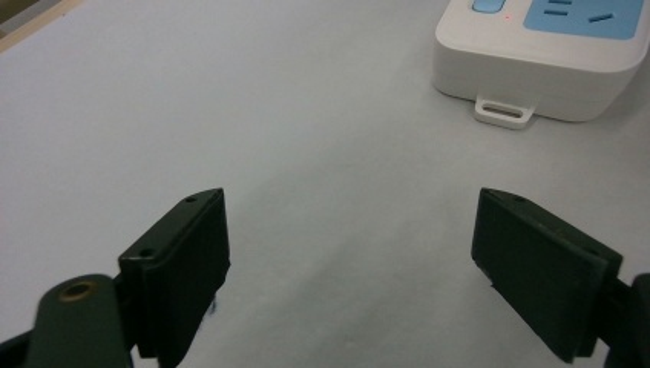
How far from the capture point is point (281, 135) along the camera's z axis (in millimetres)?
169

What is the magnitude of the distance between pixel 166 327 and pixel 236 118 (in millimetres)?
135

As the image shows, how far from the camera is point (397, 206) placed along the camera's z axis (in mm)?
136

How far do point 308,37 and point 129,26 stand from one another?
16.2 centimetres

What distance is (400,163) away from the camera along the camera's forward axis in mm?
145

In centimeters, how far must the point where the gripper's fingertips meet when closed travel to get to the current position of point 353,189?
3.1

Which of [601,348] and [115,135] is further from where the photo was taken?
[115,135]

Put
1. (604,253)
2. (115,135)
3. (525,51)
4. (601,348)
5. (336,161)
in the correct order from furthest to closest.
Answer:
(115,135) → (336,161) → (525,51) → (601,348) → (604,253)

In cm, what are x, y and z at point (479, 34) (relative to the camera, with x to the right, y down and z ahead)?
(6.1, -6.0, 13.2)

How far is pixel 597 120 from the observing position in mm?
133

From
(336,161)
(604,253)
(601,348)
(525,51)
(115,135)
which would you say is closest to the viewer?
(604,253)

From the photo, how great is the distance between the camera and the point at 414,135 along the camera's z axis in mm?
150

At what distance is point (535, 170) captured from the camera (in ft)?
0.422

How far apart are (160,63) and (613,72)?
0.801 feet

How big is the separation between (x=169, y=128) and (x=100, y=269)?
3.26 inches

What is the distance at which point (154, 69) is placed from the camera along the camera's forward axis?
224 mm

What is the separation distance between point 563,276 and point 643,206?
3.05 inches

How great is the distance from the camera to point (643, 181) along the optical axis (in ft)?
0.383

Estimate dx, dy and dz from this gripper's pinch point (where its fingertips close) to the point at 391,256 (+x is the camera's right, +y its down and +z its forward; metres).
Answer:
(0.016, 0.020, 0.013)

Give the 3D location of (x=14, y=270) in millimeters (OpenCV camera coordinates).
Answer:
(-156, 43, 166)

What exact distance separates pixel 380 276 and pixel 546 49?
0.336ft

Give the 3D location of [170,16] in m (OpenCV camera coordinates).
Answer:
(-0.119, -0.130, 0.255)

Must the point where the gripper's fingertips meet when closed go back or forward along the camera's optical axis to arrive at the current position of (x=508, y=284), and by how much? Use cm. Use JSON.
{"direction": "back", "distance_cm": 3.1}

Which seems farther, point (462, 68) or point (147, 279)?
point (462, 68)

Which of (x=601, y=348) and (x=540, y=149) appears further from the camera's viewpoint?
(x=540, y=149)

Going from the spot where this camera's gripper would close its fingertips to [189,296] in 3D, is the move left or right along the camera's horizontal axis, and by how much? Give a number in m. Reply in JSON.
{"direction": "left", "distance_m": 0.039}

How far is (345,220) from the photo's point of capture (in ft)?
0.453
